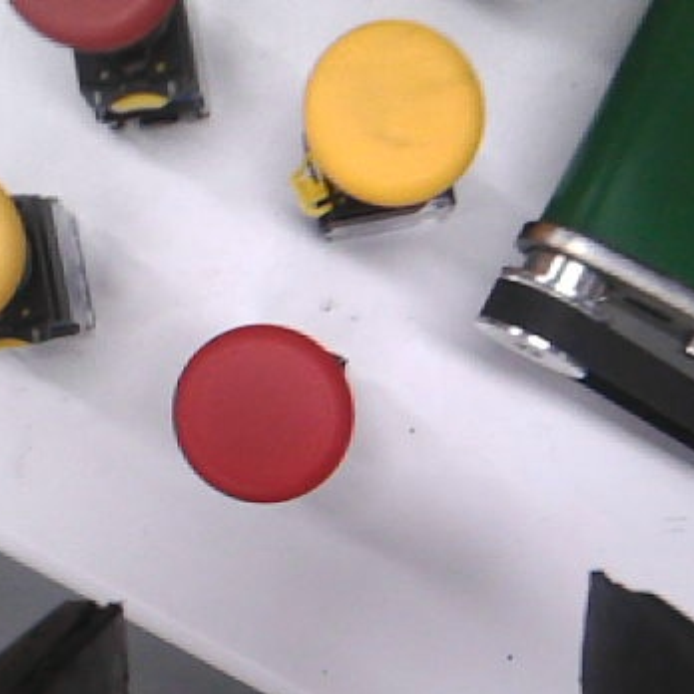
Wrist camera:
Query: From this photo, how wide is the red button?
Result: about 38 millimetres
